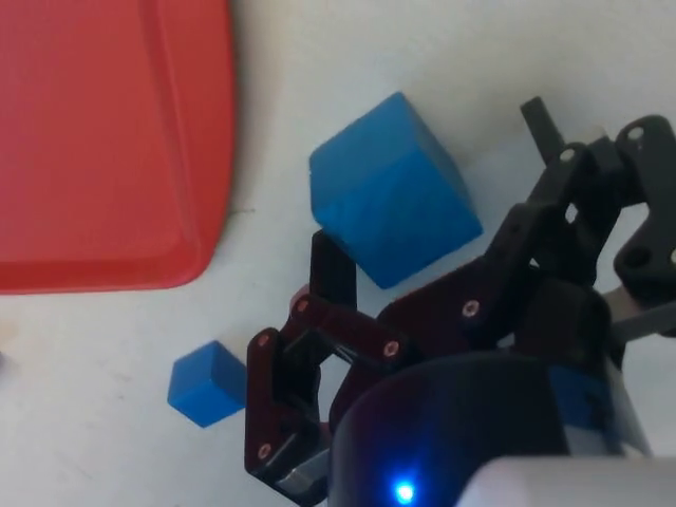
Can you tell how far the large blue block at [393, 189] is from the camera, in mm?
Depth: 238 millimetres.
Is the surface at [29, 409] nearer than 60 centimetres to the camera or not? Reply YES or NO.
YES
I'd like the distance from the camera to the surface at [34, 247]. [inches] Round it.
Around 12 inches.
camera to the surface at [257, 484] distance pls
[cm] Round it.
The depth is 43 centimetres.
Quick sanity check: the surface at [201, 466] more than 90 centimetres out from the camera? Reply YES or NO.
NO
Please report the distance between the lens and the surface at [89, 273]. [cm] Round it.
I'd estimate 30 centimetres.
